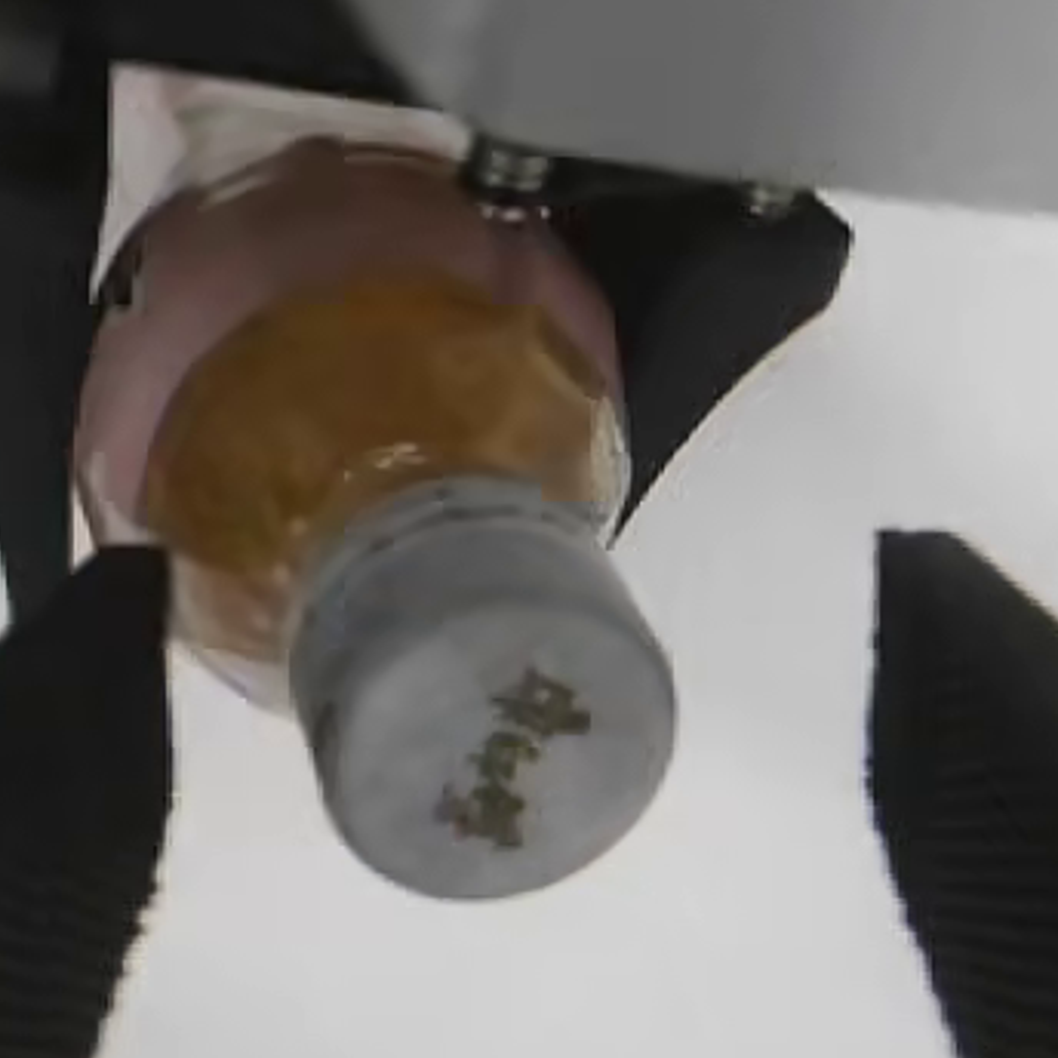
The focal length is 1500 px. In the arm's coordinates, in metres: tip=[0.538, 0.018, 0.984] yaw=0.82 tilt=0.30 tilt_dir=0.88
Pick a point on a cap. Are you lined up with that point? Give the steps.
Cap: at (484, 727)
Going straight down, the gripper lands at: (534, 663)
Offset right in the image ≈ -0.005 m
Offset up in the image ≈ -0.003 m
Image right, in the arm's axes = (cos(yaw), sin(yaw)) = (cos(0.82), sin(0.82)) = (0.682, 0.731)
Image up, in the arm's axes = (-sin(yaw), cos(yaw)) = (-0.731, 0.682)
Move = offset right · image right + offset up · image up = -0.005 · (0.682, 0.731) + (-0.003) · (-0.731, 0.682) = (-0.001, -0.006) m
Goal = tip + move = (0.538, 0.018) + (-0.001, -0.006) = (0.537, 0.012) m
Length of the move = √((-0.001)² + (-0.006)²) = 0.006 m
Lined up (within 0.02 m)? 0.006 < 0.02, so yes
